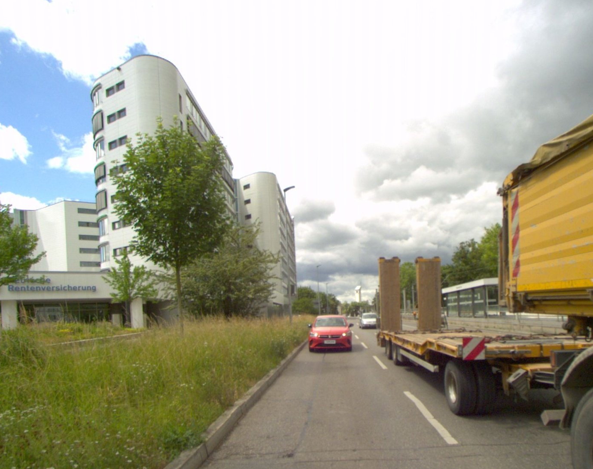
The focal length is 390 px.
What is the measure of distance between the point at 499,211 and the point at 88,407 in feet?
17.3

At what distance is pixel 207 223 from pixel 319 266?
1793 inches

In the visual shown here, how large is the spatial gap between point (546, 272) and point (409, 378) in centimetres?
714

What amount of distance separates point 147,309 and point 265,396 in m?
39.8

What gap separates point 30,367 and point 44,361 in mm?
360

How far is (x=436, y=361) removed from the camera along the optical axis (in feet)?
22.0

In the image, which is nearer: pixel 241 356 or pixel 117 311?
pixel 241 356

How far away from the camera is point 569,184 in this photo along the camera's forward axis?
2506 millimetres

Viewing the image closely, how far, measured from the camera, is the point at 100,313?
43.9 meters

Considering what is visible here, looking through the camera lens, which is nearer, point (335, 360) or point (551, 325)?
point (551, 325)

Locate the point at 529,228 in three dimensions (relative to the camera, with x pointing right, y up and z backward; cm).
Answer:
(186, 5, -300)

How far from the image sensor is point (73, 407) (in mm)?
4868

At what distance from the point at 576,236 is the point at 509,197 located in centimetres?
104

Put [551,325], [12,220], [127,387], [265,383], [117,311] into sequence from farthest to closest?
[117,311] → [12,220] → [265,383] → [127,387] → [551,325]

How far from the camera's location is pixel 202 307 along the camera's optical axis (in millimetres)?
21200

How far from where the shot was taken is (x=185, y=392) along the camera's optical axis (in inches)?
243

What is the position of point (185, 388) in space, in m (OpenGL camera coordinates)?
(-1.81, -2.52, -6.25)

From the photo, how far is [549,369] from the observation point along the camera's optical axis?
4.54m

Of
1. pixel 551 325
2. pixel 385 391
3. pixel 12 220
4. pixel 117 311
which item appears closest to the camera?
pixel 551 325

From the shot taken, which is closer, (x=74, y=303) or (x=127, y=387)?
(x=127, y=387)

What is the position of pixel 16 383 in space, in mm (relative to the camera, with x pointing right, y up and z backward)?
(-4006, -2169, -5761)

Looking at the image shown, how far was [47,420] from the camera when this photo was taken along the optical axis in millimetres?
4506

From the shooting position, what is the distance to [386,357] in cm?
1261
